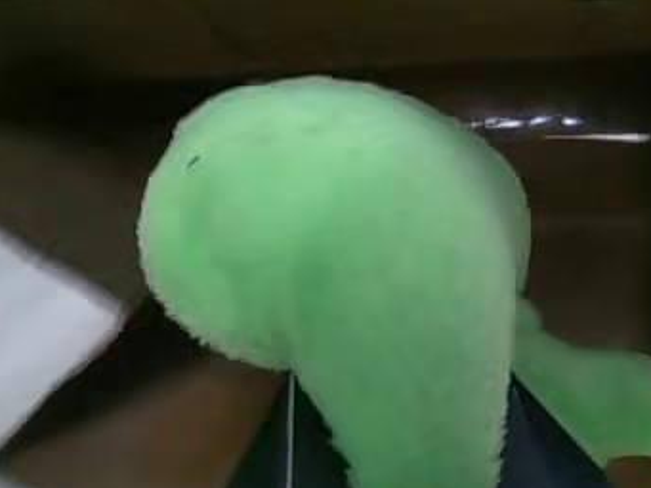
- the lime green plush toy at (350, 252) range from camera: 6.5 centimeters.
- the surface at (390, 366) camera depth: 6.3 centimeters.
- true distance the lime green plush toy at (350, 252) to the surface at (312, 231): 0.5 centimeters.
